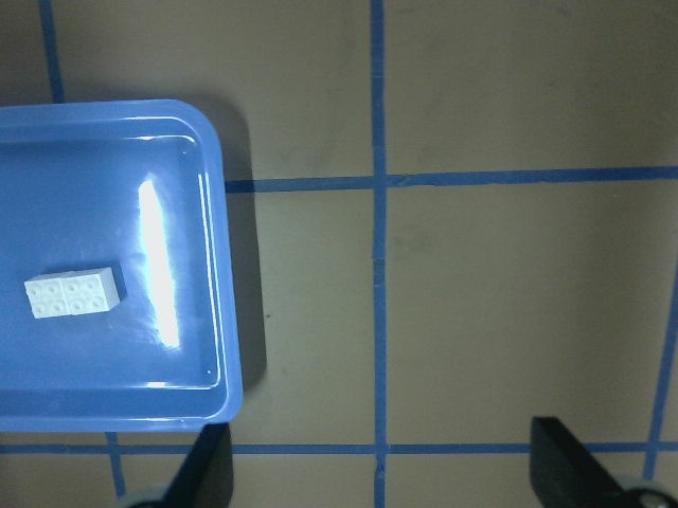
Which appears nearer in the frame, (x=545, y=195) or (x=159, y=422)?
(x=545, y=195)

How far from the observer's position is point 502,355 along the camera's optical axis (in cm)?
41.4

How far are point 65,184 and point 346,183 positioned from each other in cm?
22.5

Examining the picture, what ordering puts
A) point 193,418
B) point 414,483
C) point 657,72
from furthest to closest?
point 414,483 > point 193,418 > point 657,72

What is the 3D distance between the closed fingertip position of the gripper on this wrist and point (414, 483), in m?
0.33

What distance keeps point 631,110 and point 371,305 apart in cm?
24.3

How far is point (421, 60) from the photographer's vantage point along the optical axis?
1.168 feet

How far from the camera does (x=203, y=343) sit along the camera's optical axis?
1.388ft

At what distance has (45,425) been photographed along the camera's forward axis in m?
0.42

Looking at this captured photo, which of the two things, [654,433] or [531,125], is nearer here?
[531,125]

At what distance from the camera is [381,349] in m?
0.42

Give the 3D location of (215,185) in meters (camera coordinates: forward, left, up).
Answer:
(0.356, 0.091, 0.049)

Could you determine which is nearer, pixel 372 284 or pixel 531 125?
pixel 531 125

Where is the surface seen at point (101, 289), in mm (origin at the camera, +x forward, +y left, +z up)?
(394, 192, -28)

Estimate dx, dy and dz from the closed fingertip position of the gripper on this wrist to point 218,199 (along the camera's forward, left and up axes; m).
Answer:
(0.198, 0.101, 0.097)

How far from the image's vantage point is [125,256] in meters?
0.41

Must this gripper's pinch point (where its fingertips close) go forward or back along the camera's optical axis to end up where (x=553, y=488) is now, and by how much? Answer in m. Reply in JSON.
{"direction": "back", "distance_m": 0.031}

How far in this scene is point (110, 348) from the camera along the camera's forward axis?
1.408 ft

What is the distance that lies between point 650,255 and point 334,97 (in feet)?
0.91

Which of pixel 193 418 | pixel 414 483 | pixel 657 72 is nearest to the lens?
pixel 657 72

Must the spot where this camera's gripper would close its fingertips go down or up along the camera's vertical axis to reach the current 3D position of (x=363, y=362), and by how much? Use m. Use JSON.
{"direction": "down", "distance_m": 0.035}

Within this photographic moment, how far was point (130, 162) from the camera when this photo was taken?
38.5cm

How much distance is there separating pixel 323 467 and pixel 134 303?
22.4cm

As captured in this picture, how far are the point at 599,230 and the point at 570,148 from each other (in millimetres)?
69

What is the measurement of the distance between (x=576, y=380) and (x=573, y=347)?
0.03 meters

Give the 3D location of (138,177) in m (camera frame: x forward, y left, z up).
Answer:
(0.388, 0.160, 0.061)

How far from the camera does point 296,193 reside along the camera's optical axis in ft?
1.27
